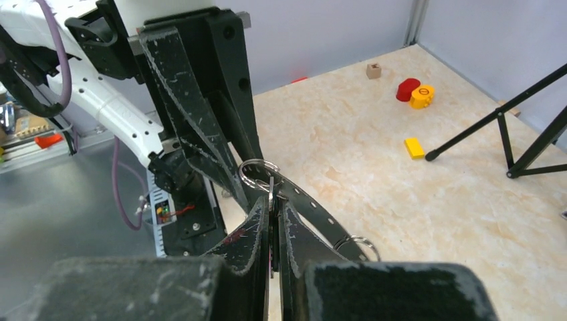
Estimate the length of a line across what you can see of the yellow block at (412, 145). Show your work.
Actual span ≈ 4.9 cm
Edge pixels: (409, 138), (419, 158)
Apparent span = sqrt((419 - 409)^2 + (158 - 138)^2) = 22 px
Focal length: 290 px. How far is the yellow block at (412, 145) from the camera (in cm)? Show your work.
Depth = focal length * actual span / apparent span = 290 * 4.9 / 22 = 64.6 cm
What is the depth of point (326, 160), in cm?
63.6
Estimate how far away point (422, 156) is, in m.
0.61
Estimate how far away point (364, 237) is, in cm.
51.3
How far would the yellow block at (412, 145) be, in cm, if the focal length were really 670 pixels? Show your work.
Depth = focal length * actual span / apparent span = 670 * 4.9 / 22 = 149.2 cm
